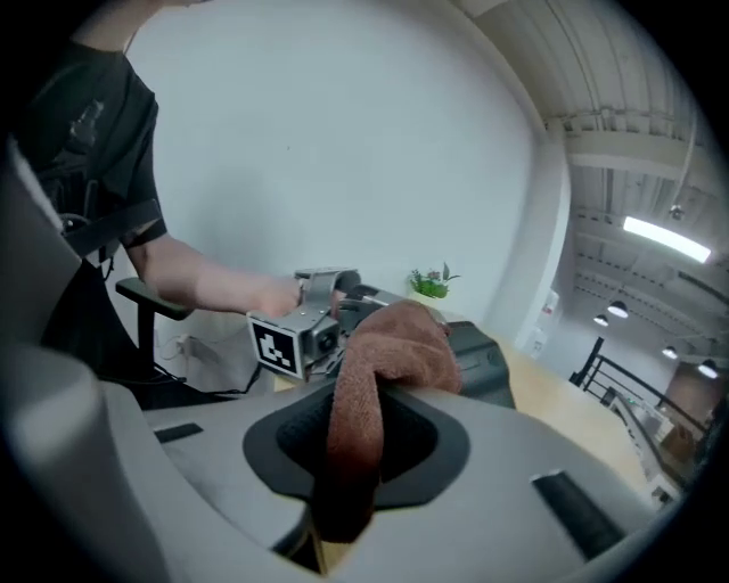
Input: distance camera the spot at <516, 302>
Output: 1.08 m
Input: The spot at <287, 400> or the spot at <458, 308>, farther from camera?
Output: the spot at <458, 308>
Input: Let me know the depth of the spot at <458, 284>.
Output: 0.92 m
Input: The spot at <398, 260>: more than 0.5 m from the lens or not?
Output: yes
Input: Can you see whether the spot at <408, 158> or the spot at <502, 247> is farther from the camera?
Output: the spot at <502, 247>
